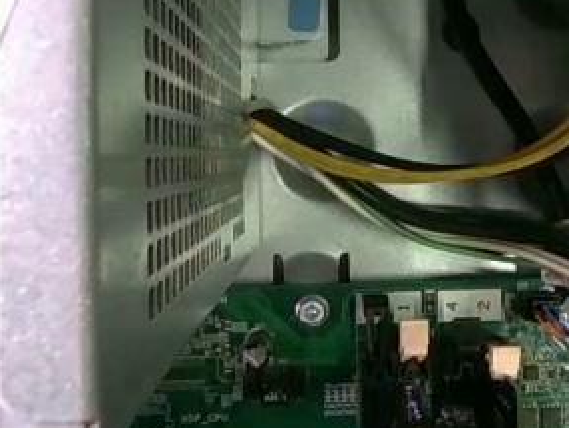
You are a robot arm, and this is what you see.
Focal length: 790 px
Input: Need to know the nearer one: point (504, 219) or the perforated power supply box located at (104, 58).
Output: The perforated power supply box located at (104, 58)
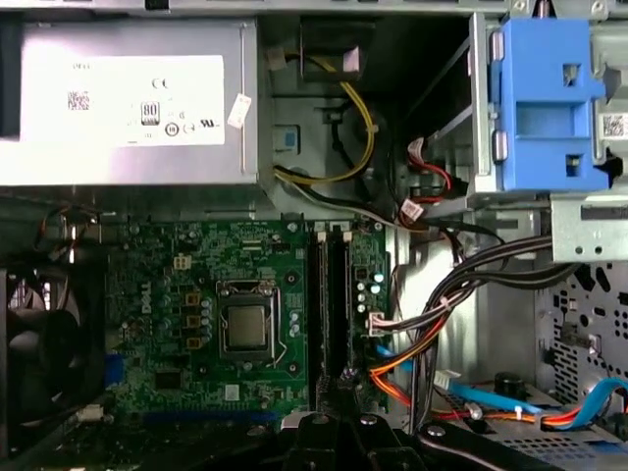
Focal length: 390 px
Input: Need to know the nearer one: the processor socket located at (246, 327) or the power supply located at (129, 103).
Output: The power supply
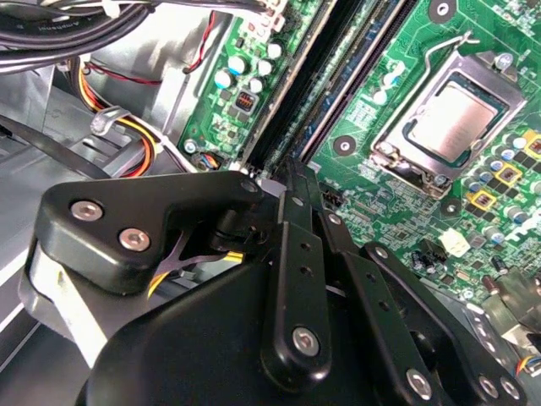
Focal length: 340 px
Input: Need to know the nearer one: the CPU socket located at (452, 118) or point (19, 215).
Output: Point (19, 215)
